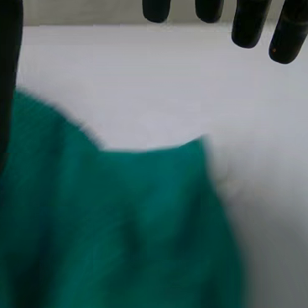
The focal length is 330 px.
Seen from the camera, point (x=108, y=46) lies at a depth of 26.3 inches.
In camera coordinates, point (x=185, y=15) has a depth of 28.0 inches.
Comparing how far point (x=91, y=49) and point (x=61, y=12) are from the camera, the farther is point (x=61, y=12).
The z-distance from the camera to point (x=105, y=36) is 28.2 inches.
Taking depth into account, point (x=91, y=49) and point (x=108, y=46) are 1.5 inches apart.
